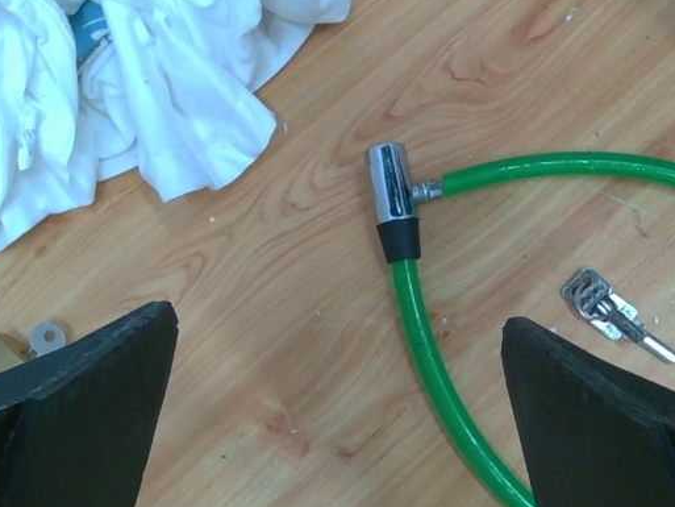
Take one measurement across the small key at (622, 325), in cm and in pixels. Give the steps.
Real span ≈ 5.3 cm
Edge pixels: (572, 278), (659, 359)
Apparent span = √((659 - 572)² + (359 - 278)²) = 119 px
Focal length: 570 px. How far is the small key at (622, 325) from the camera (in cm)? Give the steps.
Distance = focal length · real span / apparent span = 570 · 5.3 / 119 = 25.4 cm
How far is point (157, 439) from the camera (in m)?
0.289
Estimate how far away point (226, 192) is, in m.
0.311
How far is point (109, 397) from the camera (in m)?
0.110
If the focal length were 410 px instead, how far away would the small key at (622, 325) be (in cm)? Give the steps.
Distance = focal length · real span / apparent span = 410 · 5.3 / 119 = 18.3 cm
